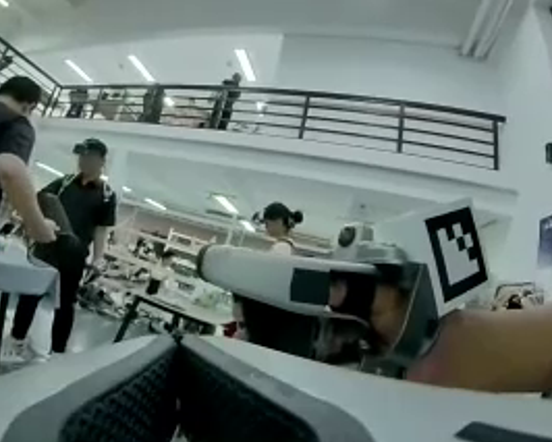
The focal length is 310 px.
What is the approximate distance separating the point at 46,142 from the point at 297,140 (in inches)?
216.18

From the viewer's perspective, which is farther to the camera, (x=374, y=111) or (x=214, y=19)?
(x=214, y=19)

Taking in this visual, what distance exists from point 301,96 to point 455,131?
2.54 metres

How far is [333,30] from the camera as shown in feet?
18.37

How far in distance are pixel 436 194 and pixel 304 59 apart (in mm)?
3265

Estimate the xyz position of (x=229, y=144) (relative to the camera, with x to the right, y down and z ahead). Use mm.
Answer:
(-700, -1204, 4811)

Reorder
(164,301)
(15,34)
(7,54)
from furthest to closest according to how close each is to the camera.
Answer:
(15,34) → (7,54) → (164,301)

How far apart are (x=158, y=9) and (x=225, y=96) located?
10.623 ft

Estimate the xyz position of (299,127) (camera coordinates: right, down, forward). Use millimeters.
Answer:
(425, -1503, 5090)

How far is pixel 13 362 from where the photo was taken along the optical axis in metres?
1.69

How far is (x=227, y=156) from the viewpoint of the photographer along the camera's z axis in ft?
16.04

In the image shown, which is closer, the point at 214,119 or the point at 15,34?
the point at 214,119

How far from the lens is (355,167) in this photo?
4663mm

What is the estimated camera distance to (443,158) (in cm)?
482.5

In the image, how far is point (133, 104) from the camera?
575.6 cm

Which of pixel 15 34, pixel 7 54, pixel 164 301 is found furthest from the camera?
pixel 15 34

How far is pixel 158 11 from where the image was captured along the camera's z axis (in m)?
6.15

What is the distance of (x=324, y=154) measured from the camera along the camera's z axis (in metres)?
4.59

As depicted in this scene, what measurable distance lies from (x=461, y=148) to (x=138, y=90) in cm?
641.6

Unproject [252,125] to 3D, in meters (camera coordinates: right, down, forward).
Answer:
(-0.370, -1.658, 5.350)

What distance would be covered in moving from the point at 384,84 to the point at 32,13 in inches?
376.85

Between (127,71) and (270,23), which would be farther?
(127,71)

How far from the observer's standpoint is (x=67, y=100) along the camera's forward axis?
616.3 cm
